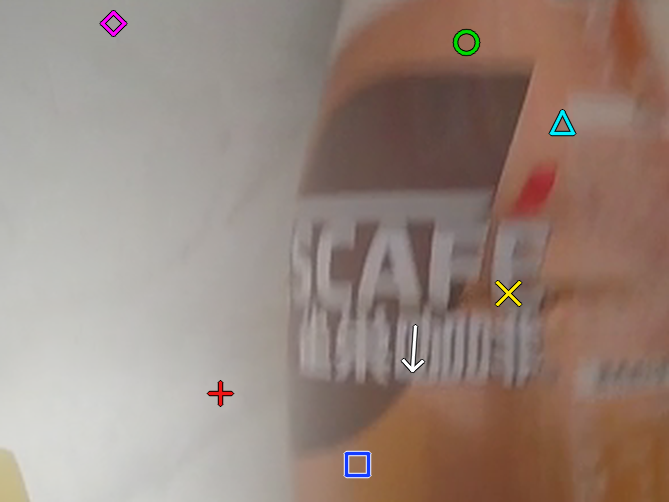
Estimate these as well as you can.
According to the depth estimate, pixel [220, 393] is 0.149 m from the camera.
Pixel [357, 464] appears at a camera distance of 0.105 m.
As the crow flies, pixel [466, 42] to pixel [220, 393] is 0.073 m.
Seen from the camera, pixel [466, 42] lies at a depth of 0.105 m.
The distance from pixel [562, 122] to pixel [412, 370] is 0.033 m.
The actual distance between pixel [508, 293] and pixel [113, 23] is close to 0.078 m.
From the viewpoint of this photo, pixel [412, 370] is 0.101 m away.
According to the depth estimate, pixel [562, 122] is 0.101 m from the camera.
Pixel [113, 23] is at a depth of 0.140 m.
